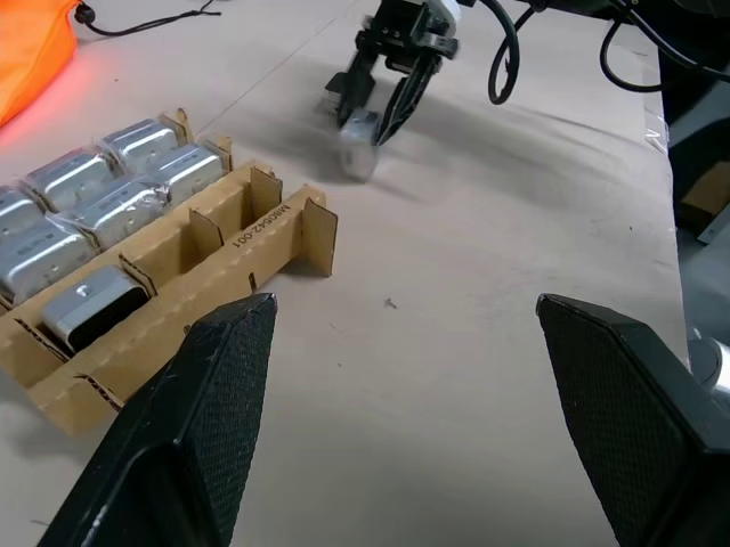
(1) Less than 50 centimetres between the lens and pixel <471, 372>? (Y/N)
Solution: Y
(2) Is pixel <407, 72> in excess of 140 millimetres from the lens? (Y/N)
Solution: Y
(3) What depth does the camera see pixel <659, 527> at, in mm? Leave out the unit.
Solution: 63
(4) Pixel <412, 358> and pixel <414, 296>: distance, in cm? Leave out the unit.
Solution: 4.3
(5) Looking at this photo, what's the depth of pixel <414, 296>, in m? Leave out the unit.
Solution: 0.278
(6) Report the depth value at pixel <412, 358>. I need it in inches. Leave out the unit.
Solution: 9.8
